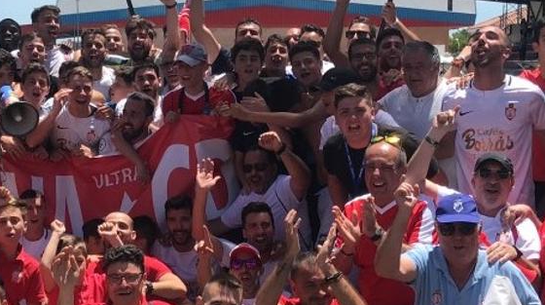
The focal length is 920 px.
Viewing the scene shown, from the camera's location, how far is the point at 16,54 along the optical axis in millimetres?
9867

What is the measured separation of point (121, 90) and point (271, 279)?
4.28 metres

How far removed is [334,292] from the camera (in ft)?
17.0

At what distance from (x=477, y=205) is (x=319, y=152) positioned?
166 cm

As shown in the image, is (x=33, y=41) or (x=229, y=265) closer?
(x=229, y=265)

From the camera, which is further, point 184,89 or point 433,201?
point 184,89

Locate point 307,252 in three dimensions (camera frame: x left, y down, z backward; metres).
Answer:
(-0.21, 0.61, -5.65)

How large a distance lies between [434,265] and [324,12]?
192 ft

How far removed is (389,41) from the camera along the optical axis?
767 centimetres

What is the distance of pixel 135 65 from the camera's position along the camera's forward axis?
29.0 ft

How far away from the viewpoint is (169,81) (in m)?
8.59

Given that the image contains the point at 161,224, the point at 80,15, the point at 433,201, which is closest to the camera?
the point at 433,201

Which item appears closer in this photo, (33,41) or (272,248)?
(272,248)

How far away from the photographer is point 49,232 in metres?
7.05

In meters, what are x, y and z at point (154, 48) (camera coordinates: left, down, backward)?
(1.34, -1.17, -10.35)

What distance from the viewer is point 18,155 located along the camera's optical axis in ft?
24.9

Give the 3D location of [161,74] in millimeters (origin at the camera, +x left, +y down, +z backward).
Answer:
(1098, -765, -9025)

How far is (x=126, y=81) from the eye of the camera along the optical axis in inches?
351

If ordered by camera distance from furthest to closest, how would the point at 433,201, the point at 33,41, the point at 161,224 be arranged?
the point at 33,41, the point at 161,224, the point at 433,201

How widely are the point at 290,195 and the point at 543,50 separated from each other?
7.17 ft

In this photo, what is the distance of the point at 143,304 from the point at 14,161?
8.87 ft

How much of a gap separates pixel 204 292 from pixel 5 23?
627 centimetres

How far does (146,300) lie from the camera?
226 inches
